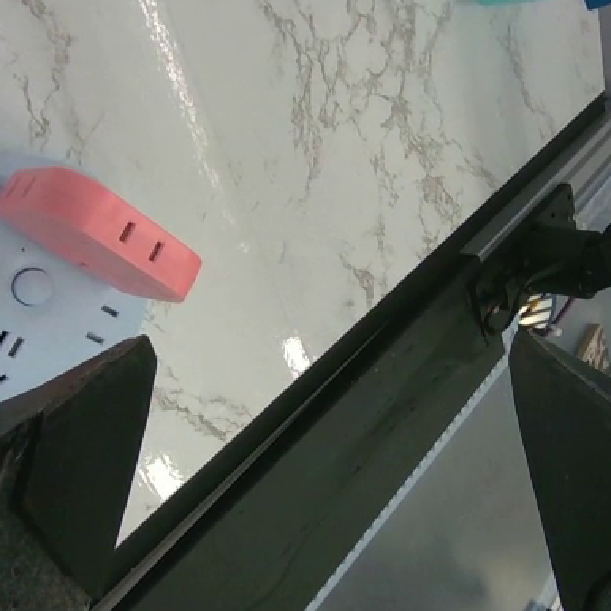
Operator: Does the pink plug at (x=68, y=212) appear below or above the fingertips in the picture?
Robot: In the picture, the pink plug at (x=68, y=212) is above the fingertips.
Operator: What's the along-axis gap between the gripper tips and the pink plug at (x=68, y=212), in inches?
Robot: Something like 2.1 in.
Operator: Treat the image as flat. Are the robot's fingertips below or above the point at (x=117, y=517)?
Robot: In the image, the robot's fingertips are above the point at (x=117, y=517).
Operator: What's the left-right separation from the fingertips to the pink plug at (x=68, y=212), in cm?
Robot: 8.0 cm to the left to line up with the pink plug at (x=68, y=212).
